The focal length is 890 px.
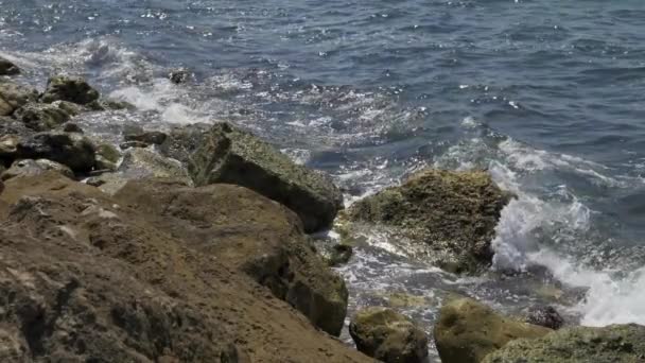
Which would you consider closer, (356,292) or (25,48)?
(356,292)

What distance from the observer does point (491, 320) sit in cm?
787

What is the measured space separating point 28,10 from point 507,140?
1848cm

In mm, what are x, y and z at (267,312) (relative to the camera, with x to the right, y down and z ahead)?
(-355, 852, 5793)

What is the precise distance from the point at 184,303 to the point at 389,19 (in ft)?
71.4

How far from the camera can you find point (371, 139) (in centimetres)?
1625

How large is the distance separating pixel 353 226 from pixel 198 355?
24.9 feet

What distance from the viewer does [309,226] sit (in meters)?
11.3

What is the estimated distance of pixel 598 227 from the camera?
1243 cm

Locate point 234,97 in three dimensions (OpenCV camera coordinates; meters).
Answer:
(-1.89, -1.82, 19.20)

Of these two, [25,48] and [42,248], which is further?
[25,48]

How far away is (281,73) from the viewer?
20641 mm

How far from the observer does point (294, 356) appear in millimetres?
5363

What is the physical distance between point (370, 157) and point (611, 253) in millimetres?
4824

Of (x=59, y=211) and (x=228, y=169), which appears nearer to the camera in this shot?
(x=59, y=211)

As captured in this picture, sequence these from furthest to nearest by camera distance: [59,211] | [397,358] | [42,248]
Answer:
1. [397,358]
2. [59,211]
3. [42,248]

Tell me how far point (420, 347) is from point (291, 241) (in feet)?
5.16

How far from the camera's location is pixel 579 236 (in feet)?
40.3

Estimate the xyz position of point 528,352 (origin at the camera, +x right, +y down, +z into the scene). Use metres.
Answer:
(1.30, 1.08, 5.61)

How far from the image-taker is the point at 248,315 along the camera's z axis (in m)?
5.52

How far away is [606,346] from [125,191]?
4.43m

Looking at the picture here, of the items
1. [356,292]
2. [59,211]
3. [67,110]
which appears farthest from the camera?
[67,110]

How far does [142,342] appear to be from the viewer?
13.0ft
